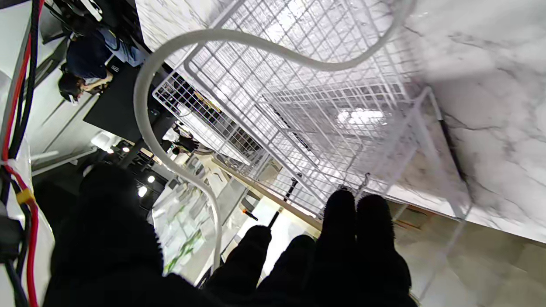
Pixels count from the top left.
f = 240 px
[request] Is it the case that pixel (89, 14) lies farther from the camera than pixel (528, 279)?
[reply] Yes
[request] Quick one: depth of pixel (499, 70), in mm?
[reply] 195 mm
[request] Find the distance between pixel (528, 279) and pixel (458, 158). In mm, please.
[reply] 421 mm
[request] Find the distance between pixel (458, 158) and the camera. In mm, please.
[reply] 312 mm
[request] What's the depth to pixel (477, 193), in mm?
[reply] 348 mm
